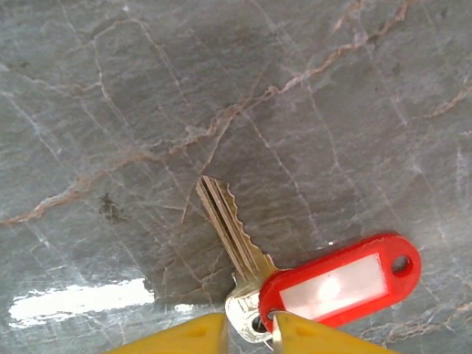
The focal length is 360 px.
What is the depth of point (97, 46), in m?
0.081
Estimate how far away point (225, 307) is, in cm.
10.4
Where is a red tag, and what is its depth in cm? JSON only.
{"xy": [365, 277], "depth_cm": 10.2}
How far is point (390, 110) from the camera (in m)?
0.091
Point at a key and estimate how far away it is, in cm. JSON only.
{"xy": [253, 265], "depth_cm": 10.1}
